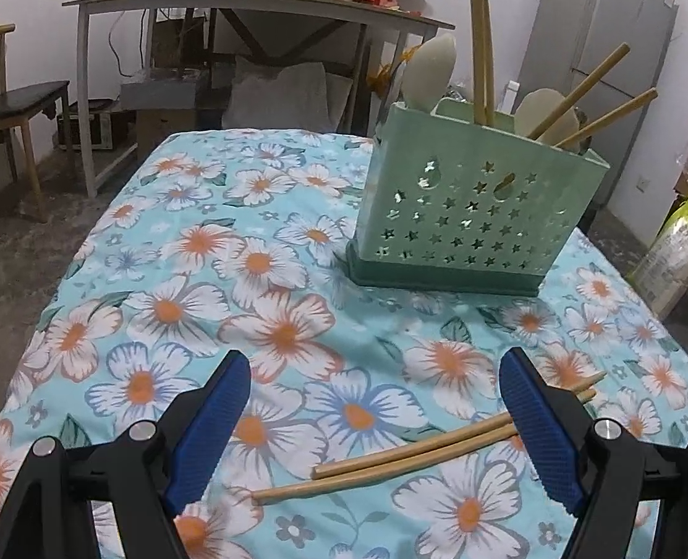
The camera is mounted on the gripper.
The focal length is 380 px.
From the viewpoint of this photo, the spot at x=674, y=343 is 29.0 cm away.
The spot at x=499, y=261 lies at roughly 30.1 cm from the camera.
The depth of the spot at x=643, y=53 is 133.8 cm.
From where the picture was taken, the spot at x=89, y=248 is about 27.6 cm away.
